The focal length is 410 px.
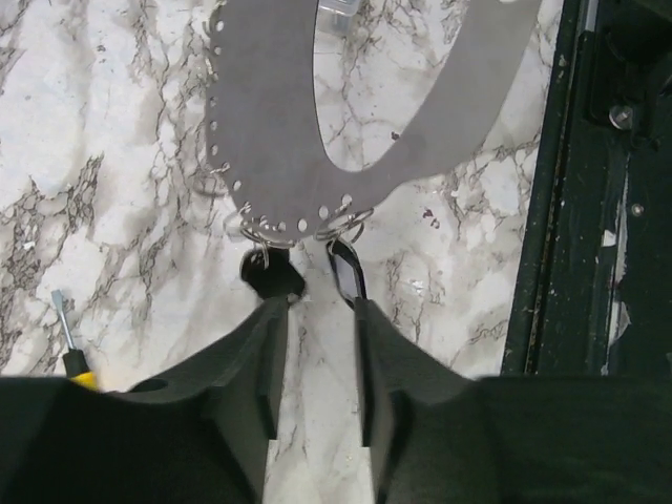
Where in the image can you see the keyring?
[267,244]

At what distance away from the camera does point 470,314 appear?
0.357 meters

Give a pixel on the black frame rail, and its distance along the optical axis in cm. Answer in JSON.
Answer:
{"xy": [588, 210], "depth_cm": 39.6}

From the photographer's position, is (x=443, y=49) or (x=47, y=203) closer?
(x=47, y=203)

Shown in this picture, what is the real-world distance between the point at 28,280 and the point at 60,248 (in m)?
0.033

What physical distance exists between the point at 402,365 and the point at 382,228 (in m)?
0.283

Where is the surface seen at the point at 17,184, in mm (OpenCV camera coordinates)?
(-262, -59, 331)

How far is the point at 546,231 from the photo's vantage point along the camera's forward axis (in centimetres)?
38.7

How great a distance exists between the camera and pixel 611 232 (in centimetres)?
39.2

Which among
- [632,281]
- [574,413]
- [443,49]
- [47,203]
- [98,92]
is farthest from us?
[443,49]

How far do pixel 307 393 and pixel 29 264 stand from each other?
24.0 cm

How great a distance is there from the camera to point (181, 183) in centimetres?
34.8

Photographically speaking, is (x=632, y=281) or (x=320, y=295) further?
(x=632, y=281)

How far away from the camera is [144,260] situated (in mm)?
331

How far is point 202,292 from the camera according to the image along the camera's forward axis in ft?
1.087

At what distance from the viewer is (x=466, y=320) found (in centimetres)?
35.5

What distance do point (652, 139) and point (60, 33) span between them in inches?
22.73

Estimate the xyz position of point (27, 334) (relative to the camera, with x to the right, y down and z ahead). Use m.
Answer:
(-0.236, 0.059, 0.309)

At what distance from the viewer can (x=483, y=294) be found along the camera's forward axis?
0.362 metres
